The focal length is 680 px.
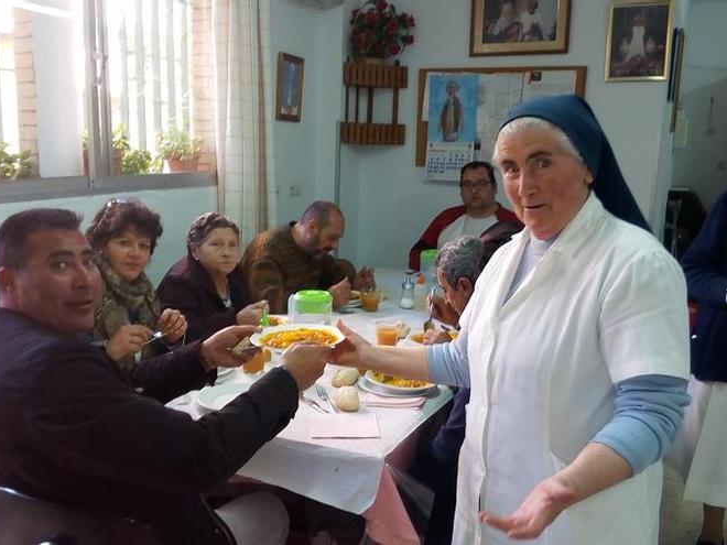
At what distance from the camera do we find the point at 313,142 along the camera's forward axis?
4719 millimetres

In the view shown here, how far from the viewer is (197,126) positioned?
362 centimetres

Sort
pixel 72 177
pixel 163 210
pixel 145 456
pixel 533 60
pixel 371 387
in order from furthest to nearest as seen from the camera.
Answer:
1. pixel 533 60
2. pixel 163 210
3. pixel 72 177
4. pixel 371 387
5. pixel 145 456

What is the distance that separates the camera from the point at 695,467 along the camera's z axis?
8.28ft

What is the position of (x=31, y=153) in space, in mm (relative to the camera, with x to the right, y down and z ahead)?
(-1347, -483, 2697)

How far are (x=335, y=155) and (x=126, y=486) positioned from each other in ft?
12.3

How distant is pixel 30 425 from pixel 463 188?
3289 millimetres

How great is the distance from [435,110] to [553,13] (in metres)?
0.99

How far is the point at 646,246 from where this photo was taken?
120 cm

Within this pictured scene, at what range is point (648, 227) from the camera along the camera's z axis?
1.38m

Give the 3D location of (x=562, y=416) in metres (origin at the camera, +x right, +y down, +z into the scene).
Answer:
(0.36, 0.26, 1.24)

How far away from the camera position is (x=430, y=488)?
1.89 meters

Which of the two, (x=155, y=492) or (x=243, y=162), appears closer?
(x=155, y=492)

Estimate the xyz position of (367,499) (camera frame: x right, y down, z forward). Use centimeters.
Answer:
(1, 53, 158)

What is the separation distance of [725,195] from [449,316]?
1.06 metres

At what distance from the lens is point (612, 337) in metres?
1.16

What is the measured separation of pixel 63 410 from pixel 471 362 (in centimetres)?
80

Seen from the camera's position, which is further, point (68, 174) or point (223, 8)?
point (223, 8)

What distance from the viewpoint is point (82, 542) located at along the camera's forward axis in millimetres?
1173

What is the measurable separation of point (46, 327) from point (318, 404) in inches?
32.9

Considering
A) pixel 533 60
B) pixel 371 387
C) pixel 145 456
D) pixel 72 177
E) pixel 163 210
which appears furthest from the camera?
pixel 533 60

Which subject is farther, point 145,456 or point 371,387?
point 371,387

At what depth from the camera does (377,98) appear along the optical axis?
5.06 m
